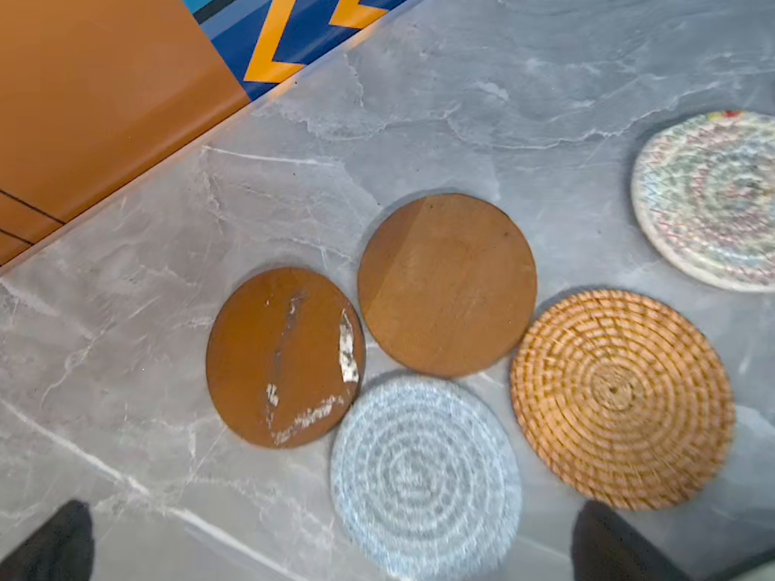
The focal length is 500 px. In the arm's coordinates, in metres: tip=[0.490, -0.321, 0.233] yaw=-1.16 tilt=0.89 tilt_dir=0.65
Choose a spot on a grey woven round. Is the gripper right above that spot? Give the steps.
Grey woven round: pixel (424, 464)
Going straight down, the gripper lands at: (435, 487)
Error right in the picture ≈ -0.006 m
Error up in the picture ≈ 0.011 m
Picture right, in the arm's axes = (cos(yaw), sin(yaw)) = (cos(-1.16), sin(-1.16)) = (0.399, -0.917)
Picture up, in the arm's axes = (-sin(yaw), cos(yaw)) = (0.917, 0.399)
Move = error right * picture right + error up * picture up = -0.006 * (0.399, -0.917) + 0.011 * (0.917, 0.399) = (0.008, 0.010) m
New position = tip + move = (0.490, -0.321) + (0.008, 0.010) = (0.498, -0.311) m
Distance to move = sqrt(0.008^2 + 0.010^2) = 0.013 m
Lined up (within 0.02 m)? 0.013 < 0.02, so yes
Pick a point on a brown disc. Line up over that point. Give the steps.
Brown disc: pixel (449, 267)
Going straight down, the gripper lands at: (435, 487)
Error right in the picture ≈ 0.019 m
Error up in the picture ≈ 0.118 m
Picture right, in the arm's axes = (cos(yaw), sin(yaw)) = (cos(-1.16), sin(-1.16)) = (0.399, -0.917)
Picture up, in the arm's axes = (-sin(yaw), cos(yaw)) = (0.917, 0.399)
Move = error right * picture right + error up * picture up = 0.019 * (0.399, -0.917) + 0.118 * (0.917, 0.399) = (0.116, 0.030) m
New position = tip + move = (0.490, -0.321) + (0.116, 0.030) = (0.606, -0.291) m
Distance to move = sqrt(0.116^2 + 0.030^2) = 0.120 m
Lined up to begin with (within 0.02 m)? 0.120 >= 0.02, so no
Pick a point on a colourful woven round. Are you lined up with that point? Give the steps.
Colourful woven round: pixel (743, 192)
Going straight down, the gripper lands at: (435, 487)
Error right in the picture ≈ 0.186 m
Error up in the picture ≈ 0.144 m
Picture right, in the arm's axes = (cos(yaw), sin(yaw)) = (cos(-1.16), sin(-1.16)) = (0.399, -0.917)
Picture up, in the arm's axes = (-sin(yaw), cos(yaw)) = (0.917, 0.399)
Move = error right * picture right + error up * picture up = 0.186 * (0.399, -0.917) + 0.144 * (0.917, 0.399) = (0.206, -0.113) m
New position = tip + move = (0.490, -0.321) + (0.206, -0.113) = (0.696, -0.434) m
Distance to move = sqrt(0.206^2 + (-0.113)^2) = 0.235 m
Lined up (within 0.02 m)? 0.235 >= 0.02, so no
